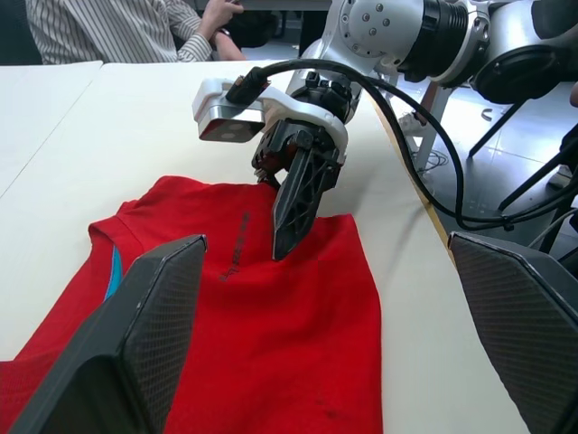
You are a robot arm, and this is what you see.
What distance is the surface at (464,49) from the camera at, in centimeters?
27.2
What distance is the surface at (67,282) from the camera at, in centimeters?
26.0
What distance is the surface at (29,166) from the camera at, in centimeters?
37.4
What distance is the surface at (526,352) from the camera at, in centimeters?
6.9
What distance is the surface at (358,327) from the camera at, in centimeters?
22.1
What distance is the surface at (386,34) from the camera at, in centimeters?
26.3
